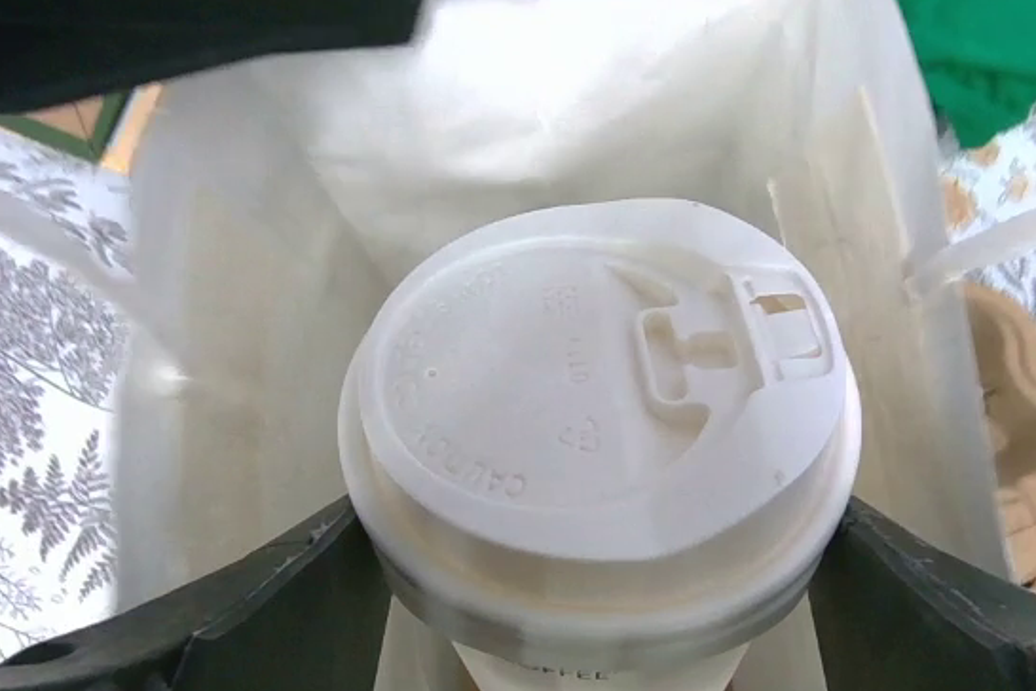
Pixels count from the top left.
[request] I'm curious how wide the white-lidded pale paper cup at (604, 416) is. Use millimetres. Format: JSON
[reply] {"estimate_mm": 81}
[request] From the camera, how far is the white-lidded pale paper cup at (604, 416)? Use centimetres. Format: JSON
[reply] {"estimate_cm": 12.6}
